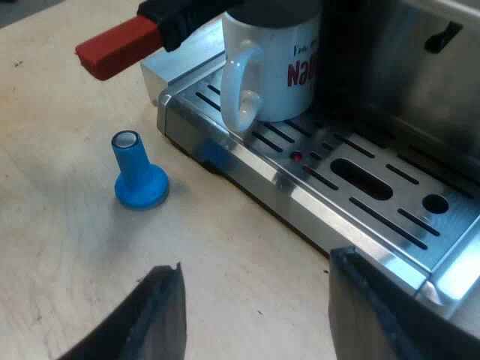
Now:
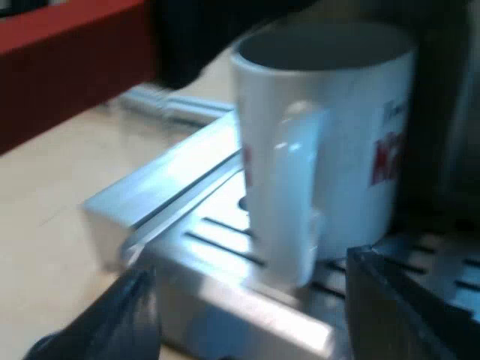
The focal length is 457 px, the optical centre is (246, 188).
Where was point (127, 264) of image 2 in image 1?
[164, 104]
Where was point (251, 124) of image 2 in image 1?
[228, 44]
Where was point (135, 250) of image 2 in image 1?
[168, 97]
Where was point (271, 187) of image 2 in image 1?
[222, 84]
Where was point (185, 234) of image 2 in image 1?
[196, 93]
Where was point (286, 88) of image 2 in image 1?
[241, 32]
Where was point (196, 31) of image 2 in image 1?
[177, 35]
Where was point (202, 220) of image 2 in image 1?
[208, 86]
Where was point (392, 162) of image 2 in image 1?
[301, 75]
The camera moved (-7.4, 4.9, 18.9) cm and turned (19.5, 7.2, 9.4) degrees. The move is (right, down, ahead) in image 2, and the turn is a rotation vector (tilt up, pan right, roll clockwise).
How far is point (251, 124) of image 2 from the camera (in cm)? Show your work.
In image 1: (228, 44)
Lens distortion: small
With the camera's turn undone = (228, 44) rotated by (-19.5, -7.2, -9.4) degrees = (162, 212)
Parallax in x = 162 − 251 = -89 px
Pixels from centre = 162 − 246 = -84 px
Depth = (focal length × move right − pixels from centre × move ahead) ÷ parallax = (457 × (-7.4) − (-84) × 18.9) ÷ (-89) = (-3381.8 − (-1587.6)) ÷ (-89) = -1794.2 ÷ (-89) = 20.2 cm
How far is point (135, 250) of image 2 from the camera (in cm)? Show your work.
In image 1: (168, 97)
Lens distortion: small
With the camera's turn undone = (168, 97) rotated by (-19.5, -7.2, -9.4) degrees = (106, 273)
Parallax in x = 106 − 135 = -29 px
Pixels from centre = 106 − 246 = -140 px
Depth = (focal length × move right − pixels from centre × move ahead) ÷ parallax = (457 × (-7.4) − (-140) × 18.9) ÷ (-29) = (-3381.8 − (-2646)) ÷ (-29) = -735.8 ÷ (-29) = 25.4 cm
